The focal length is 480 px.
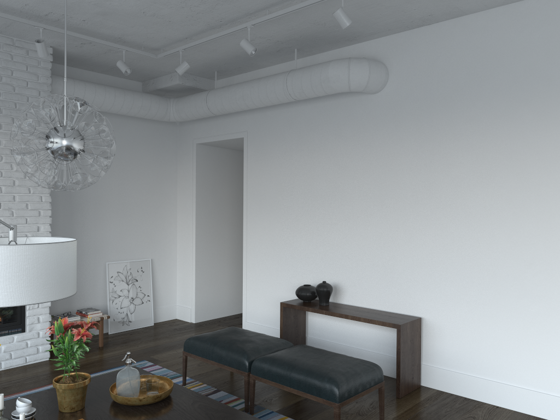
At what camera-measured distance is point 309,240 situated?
524 cm

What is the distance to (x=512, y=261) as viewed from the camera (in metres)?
3.85

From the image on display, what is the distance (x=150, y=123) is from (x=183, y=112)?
0.69m

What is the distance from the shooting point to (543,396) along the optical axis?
3684 millimetres

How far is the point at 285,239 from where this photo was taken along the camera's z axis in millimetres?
5477

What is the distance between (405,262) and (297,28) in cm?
236

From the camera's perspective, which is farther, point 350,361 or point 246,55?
point 246,55

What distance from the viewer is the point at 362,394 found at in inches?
132

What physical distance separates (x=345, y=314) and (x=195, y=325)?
108 inches

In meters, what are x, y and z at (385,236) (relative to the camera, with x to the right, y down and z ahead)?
(1.01, 0.25, 4.61)

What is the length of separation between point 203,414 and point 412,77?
3.33 meters

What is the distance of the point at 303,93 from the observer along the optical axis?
15.8ft

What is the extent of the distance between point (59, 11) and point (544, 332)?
469 centimetres

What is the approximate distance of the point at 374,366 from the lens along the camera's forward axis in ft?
11.6

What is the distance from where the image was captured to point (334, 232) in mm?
5018

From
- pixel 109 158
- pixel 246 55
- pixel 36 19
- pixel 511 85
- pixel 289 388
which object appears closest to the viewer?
pixel 109 158

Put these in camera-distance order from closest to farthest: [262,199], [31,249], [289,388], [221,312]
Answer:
[31,249] < [289,388] < [262,199] < [221,312]

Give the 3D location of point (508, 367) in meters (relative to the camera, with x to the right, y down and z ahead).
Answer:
(1.82, 1.25, 3.87)

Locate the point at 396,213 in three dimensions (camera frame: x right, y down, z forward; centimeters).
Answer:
(109, 3, 453)

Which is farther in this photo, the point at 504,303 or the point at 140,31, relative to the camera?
the point at 140,31

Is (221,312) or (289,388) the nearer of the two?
(289,388)

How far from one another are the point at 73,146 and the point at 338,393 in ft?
7.32

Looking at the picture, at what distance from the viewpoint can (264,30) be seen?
4.48 m
